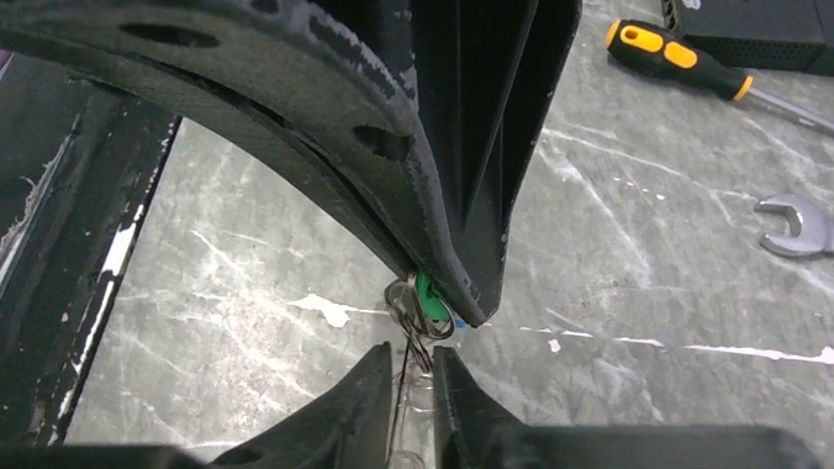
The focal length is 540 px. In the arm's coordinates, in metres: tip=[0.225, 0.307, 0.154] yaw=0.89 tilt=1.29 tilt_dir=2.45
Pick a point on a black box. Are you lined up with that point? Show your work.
Black box: at (814, 30)
Where the gripper would land if it went straight down: (412, 360)
Error right in the image ≈ 0.281 m
Error up in the image ≈ 0.280 m
Image right, in the arm's axes = (cos(yaw), sin(yaw)) = (cos(0.89), sin(0.89)) = (0.629, 0.777)
Image up, in the arm's axes = (-sin(yaw), cos(yaw)) = (-0.777, 0.629)
Move = error right × image right + error up × image up = 0.281 × (0.629, 0.777) + 0.280 × (-0.777, 0.629) = (-0.041, 0.394) m
Goal = tip + move = (0.225, 0.307) + (-0.041, 0.394) = (0.184, 0.701) m
Length of the move = √((-0.041)² + 0.394²) = 0.396 m
Lined up (within 0.02 m)? 0.396 ≥ 0.02, so no
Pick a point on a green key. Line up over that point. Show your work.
Green key: at (433, 302)
Where the gripper would land if it went straight down: (412, 360)
Error right in the image ≈ 0.004 m
Error up in the image ≈ 0.006 m
Image right, in the arm's axes = (cos(yaw), sin(yaw)) = (cos(0.89), sin(0.89)) = (0.629, 0.777)
Image up, in the arm's axes = (-sin(yaw), cos(yaw)) = (-0.777, 0.629)
Move = error right × image right + error up × image up = 0.004 × (0.629, 0.777) + 0.006 × (-0.777, 0.629) = (-0.002, 0.007) m
Goal = tip + move = (0.225, 0.307) + (-0.002, 0.007) = (0.223, 0.314) m
Length of the move = √((-0.002)² + 0.007²) = 0.007 m
Lined up before moving (within 0.02 m)? 0.007 < 0.02, so yes
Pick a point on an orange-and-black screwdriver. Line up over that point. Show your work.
Orange-and-black screwdriver: at (679, 56)
Where the gripper would land if it went straight down: (412, 360)
Error right in the image ≈ 0.179 m
Error up in the image ≈ 0.253 m
Image right, in the arm's axes = (cos(yaw), sin(yaw)) = (cos(0.89), sin(0.89)) = (0.629, 0.777)
Image up, in the arm's axes = (-sin(yaw), cos(yaw)) = (-0.777, 0.629)
Move = error right × image right + error up × image up = 0.179 × (0.629, 0.777) + 0.253 × (-0.777, 0.629) = (-0.084, 0.298) m
Goal = tip + move = (0.225, 0.307) + (-0.084, 0.298) = (0.141, 0.605) m
Length of the move = √((-0.084)² + 0.298²) = 0.310 m
Lined up before moving (within 0.02 m)? 0.310 ≥ 0.02, so no
